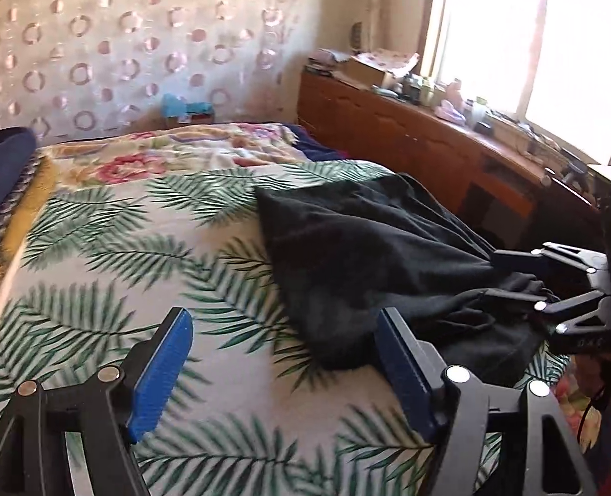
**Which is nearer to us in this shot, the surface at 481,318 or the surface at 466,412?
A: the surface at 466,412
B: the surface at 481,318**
A: the surface at 466,412

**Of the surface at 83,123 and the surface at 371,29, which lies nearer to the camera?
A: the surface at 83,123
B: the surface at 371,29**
A: the surface at 83,123

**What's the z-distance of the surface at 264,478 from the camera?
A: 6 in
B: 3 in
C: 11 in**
A: 6 in

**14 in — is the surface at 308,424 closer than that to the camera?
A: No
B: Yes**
B: Yes

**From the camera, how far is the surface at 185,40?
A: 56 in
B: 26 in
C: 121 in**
A: 56 in

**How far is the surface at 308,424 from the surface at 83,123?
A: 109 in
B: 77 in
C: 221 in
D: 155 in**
B: 77 in

